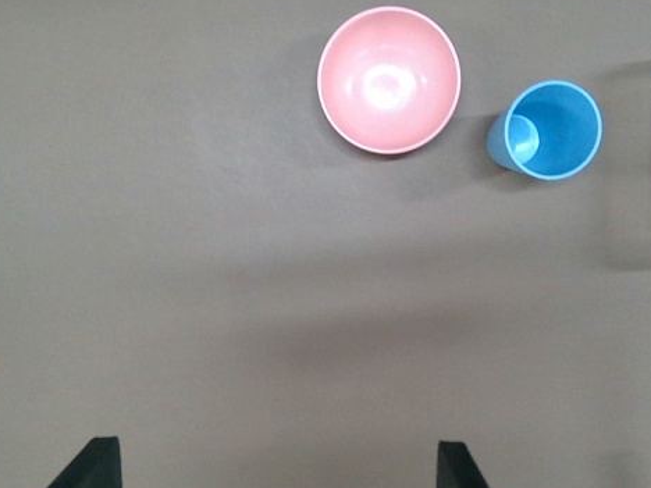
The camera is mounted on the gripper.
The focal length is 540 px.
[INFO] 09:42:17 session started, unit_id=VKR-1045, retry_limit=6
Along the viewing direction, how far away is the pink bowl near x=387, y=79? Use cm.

About 55.3 centimetres

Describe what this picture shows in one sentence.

Two empty pieces of tableware, one round and shallow and the other a taller cup, sit on a plain grey-brown surface, with two dark gripper fingers at the bottom edge.

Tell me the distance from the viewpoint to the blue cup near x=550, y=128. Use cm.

About 53.9 centimetres

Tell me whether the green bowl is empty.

The bowl is empty, but it's pink rather than green.

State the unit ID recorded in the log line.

VKR-1045

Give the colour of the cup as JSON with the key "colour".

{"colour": "blue"}

